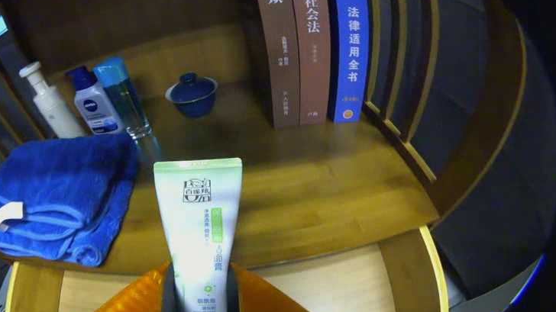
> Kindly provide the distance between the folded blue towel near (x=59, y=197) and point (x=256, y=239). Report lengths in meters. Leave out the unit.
0.191
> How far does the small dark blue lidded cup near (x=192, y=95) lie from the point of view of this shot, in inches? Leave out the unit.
12.4
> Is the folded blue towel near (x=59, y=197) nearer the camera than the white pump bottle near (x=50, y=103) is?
Yes
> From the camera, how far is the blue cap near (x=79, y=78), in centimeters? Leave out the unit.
24.3
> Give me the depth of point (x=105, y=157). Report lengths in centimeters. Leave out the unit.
21.2
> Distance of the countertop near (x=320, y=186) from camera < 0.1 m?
No
